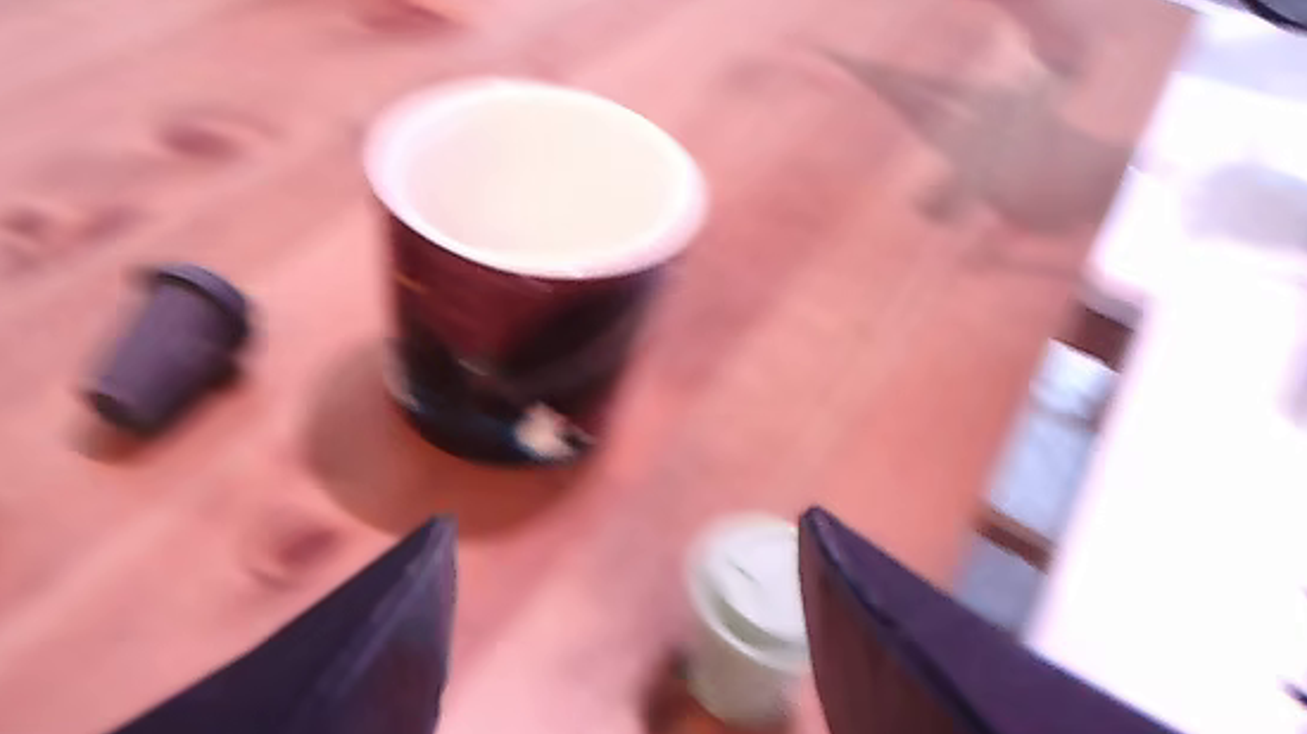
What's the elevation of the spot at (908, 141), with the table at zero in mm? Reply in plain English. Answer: Its height is 0 millimeters.
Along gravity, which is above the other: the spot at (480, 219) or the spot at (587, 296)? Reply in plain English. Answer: The spot at (587, 296) is higher.
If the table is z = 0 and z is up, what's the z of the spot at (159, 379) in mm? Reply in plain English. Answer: Its height is 20 millimeters.
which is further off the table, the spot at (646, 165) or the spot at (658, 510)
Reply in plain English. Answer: The spot at (646, 165) is higher.
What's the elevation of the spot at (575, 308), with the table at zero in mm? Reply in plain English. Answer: It's 67 millimeters up.
